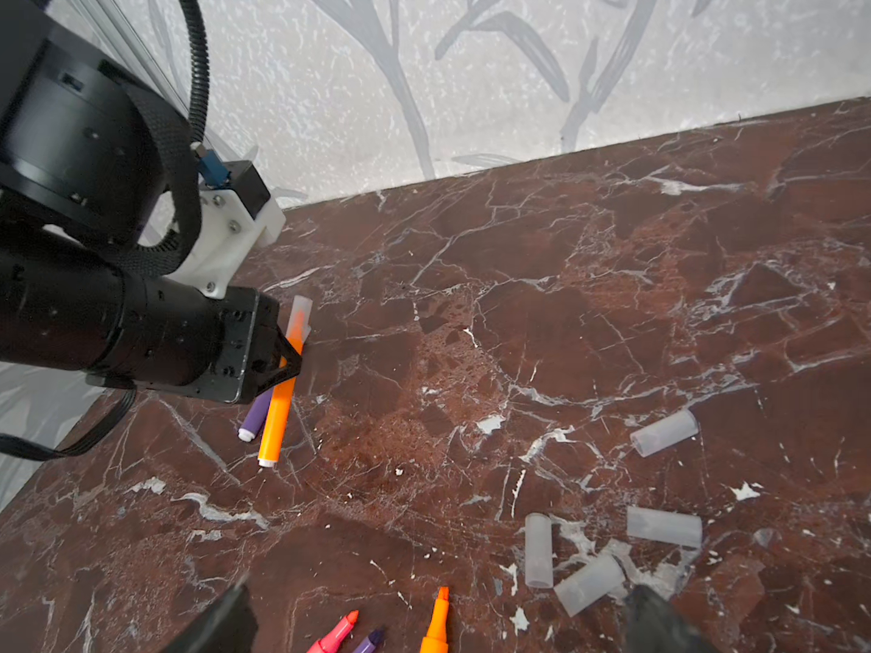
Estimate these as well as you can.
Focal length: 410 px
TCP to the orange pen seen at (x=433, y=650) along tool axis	7.4 cm
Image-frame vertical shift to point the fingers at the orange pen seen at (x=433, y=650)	down
